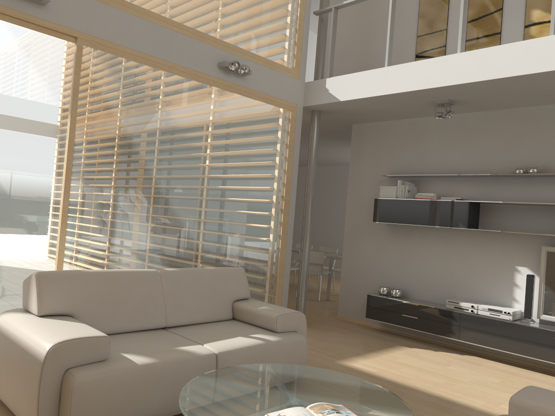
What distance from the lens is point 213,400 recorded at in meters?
2.39

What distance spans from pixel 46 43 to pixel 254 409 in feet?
10.5

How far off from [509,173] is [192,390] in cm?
421

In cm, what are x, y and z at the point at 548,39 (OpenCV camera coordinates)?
(226, -140, 400)

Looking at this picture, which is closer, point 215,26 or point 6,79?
point 6,79

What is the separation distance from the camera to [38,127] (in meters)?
3.77

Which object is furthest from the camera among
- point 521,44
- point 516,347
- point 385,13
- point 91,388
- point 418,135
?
point 385,13

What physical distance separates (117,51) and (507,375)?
463 centimetres

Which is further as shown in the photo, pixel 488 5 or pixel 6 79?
pixel 488 5

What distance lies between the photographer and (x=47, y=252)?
3.85 metres

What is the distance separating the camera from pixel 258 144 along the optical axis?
5.40 m

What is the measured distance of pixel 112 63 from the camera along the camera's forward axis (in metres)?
4.15

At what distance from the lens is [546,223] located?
16.1ft

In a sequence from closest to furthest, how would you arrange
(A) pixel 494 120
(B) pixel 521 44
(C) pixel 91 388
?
1. (C) pixel 91 388
2. (B) pixel 521 44
3. (A) pixel 494 120

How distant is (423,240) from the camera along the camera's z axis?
19.2 ft

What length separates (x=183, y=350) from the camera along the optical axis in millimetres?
3033

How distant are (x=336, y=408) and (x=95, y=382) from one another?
126cm

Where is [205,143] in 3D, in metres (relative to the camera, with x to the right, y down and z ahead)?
(-0.73, -0.65, 4.88)

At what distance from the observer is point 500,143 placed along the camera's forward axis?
5.29 meters

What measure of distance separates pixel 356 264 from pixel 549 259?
7.84 feet

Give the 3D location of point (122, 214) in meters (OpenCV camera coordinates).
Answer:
(-1.38, 0.06, 4.27)

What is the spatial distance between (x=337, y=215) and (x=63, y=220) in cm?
828

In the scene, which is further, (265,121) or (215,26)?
(265,121)
